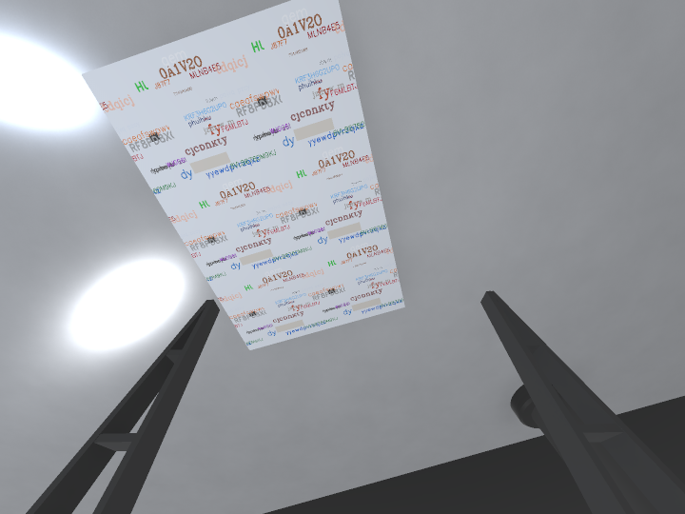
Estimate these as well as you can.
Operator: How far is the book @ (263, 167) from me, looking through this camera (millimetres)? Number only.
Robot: 184
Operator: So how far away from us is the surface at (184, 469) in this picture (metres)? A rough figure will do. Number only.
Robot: 0.37
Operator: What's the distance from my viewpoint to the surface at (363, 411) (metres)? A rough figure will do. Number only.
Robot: 0.34
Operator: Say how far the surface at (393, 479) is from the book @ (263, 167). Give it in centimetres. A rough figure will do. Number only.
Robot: 276
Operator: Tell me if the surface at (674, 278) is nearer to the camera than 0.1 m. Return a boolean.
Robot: false
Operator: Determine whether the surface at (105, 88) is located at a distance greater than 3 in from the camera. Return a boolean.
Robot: true
